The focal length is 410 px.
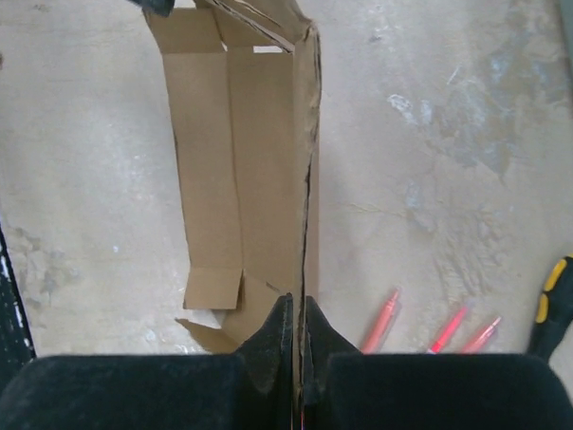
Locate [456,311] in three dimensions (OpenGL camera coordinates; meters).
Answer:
(0.142, -0.081, -0.337)

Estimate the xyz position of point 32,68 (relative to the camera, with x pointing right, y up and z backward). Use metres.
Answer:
(-0.231, 0.133, -0.381)

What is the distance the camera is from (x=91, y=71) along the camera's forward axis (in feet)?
1.234

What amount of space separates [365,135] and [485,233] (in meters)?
0.131

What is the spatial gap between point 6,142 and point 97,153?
87 mm

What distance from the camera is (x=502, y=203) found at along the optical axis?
0.338 meters

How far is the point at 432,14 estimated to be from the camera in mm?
351

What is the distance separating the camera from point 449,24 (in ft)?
1.145

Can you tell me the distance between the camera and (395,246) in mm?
345

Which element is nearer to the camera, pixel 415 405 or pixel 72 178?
pixel 415 405

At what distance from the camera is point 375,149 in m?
0.350

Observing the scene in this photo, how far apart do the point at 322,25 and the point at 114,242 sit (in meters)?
0.264

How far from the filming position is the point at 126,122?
0.371 m

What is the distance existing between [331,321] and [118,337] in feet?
0.612

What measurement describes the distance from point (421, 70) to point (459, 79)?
3.3cm

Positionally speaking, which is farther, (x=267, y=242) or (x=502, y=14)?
(x=502, y=14)

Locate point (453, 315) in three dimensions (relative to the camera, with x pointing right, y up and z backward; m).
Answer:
(0.140, -0.084, -0.337)

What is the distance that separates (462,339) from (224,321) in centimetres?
20.0

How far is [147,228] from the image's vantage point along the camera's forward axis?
36.5cm

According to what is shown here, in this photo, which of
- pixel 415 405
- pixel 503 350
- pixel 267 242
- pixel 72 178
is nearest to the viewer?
pixel 415 405

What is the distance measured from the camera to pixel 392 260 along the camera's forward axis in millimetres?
344

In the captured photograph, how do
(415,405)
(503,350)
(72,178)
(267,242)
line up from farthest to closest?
(72,178) > (503,350) > (267,242) > (415,405)

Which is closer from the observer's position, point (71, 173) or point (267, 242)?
point (267, 242)
